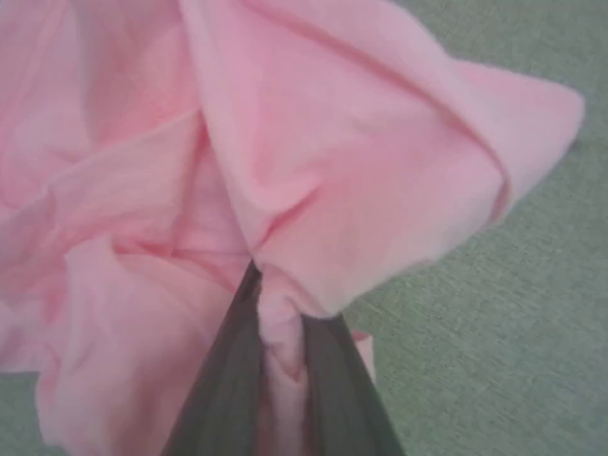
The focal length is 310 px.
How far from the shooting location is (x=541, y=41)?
147 millimetres

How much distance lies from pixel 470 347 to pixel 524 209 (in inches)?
2.28

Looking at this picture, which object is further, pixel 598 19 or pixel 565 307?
pixel 598 19

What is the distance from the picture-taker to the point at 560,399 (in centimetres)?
11.8

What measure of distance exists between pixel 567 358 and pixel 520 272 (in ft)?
0.115

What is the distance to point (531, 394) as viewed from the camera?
0.386 ft

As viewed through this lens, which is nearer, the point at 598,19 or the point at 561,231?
the point at 561,231

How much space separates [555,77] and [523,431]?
0.477 feet

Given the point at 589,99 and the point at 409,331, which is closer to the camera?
the point at 409,331

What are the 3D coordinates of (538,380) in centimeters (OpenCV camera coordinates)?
(8.5, 5.6, 11.9)

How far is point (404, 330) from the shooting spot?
0.387 feet

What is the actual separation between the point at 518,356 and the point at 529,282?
28 millimetres

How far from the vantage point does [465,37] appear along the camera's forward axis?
0.143 meters

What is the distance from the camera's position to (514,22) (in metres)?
0.148

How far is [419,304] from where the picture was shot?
12.0 cm

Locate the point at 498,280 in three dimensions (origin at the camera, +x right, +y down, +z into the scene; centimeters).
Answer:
(7.3, 2.0, 12.3)

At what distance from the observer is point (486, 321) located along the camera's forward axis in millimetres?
120

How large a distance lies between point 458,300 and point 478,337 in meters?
0.015

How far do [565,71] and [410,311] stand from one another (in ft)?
0.423

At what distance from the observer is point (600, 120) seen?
0.141 meters

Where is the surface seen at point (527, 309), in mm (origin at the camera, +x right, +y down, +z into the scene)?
(83, 30, 122)
